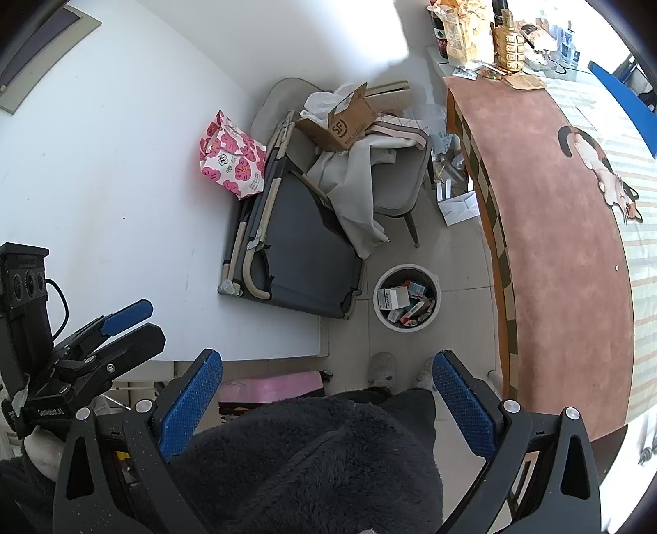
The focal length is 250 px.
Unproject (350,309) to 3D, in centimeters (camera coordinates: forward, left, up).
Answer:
(120.7, -11.8, -14.7)

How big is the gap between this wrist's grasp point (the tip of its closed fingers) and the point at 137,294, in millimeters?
493

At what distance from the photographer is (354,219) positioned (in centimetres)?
88.0

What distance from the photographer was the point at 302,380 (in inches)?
38.45

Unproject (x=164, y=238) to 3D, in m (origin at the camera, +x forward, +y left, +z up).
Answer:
(0.500, 0.376, 0.095)

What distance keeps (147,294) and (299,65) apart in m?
0.885

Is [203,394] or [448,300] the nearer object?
[203,394]

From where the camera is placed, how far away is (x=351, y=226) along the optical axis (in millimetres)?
961

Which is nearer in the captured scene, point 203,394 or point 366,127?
point 203,394

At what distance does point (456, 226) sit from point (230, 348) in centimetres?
108.7

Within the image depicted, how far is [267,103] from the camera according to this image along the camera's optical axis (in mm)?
707

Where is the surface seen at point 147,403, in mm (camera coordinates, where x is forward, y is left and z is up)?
(63, 61, -43)

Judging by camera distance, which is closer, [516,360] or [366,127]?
[516,360]

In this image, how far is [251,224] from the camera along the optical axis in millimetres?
644

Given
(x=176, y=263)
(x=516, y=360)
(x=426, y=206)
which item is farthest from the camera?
(x=426, y=206)

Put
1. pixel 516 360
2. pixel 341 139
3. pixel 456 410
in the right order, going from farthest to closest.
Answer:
pixel 341 139, pixel 516 360, pixel 456 410

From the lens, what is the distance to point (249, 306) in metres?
0.762

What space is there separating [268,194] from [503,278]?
63.1 centimetres

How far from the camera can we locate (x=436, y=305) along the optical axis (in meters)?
0.810

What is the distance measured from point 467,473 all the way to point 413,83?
1.684m

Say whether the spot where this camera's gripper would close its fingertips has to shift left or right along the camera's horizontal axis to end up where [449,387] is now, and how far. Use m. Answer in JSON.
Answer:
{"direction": "right", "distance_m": 0.049}

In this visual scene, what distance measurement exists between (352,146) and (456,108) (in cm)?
35.5

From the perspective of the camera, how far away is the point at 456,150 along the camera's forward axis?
0.998 m

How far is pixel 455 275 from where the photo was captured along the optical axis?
1.040 m

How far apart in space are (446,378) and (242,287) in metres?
0.611

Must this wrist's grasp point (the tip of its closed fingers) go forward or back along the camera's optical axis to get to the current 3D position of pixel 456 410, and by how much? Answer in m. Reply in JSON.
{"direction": "back", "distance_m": 0.051}

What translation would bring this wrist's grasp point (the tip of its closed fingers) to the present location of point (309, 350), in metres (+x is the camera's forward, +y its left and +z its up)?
(0.947, 0.071, -0.275)
